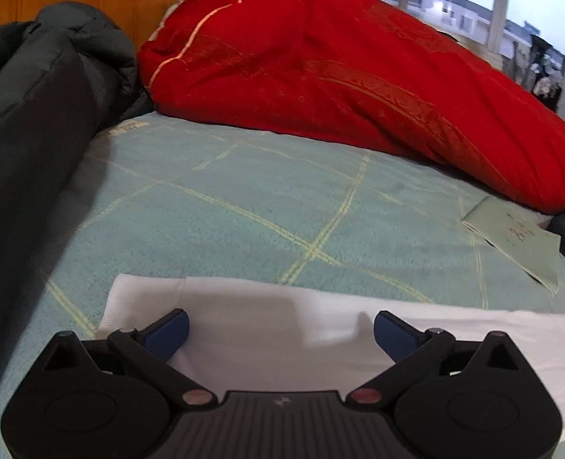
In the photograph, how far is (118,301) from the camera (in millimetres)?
147

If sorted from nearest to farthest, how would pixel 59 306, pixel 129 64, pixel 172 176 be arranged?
pixel 59 306, pixel 172 176, pixel 129 64

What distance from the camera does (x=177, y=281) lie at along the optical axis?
0.545 ft

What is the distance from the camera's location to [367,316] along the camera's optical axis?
168mm

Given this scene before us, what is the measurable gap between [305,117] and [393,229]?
23.8 centimetres

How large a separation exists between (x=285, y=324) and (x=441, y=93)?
48.6cm

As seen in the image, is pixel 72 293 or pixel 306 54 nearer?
pixel 72 293

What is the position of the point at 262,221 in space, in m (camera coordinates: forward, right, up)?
(0.239, -0.017, 0.007)

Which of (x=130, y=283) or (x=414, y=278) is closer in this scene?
(x=130, y=283)

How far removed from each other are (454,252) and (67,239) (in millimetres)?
354

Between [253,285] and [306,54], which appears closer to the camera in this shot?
[253,285]

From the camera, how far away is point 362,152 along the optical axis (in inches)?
16.81

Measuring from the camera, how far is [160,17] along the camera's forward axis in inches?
26.21

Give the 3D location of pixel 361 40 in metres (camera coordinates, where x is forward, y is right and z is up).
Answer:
(0.457, 0.152, 0.370)

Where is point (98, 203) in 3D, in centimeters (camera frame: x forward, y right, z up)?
(22.6, -17.0, 2.6)

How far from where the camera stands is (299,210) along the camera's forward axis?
0.263m

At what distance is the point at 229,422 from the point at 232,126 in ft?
1.489

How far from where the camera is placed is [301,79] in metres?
0.402

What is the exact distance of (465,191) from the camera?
1.316ft

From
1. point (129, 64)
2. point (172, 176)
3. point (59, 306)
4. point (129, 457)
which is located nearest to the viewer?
point (129, 457)

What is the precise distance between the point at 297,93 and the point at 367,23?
30.3 centimetres

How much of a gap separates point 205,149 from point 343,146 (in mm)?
213

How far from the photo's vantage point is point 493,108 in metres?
0.426
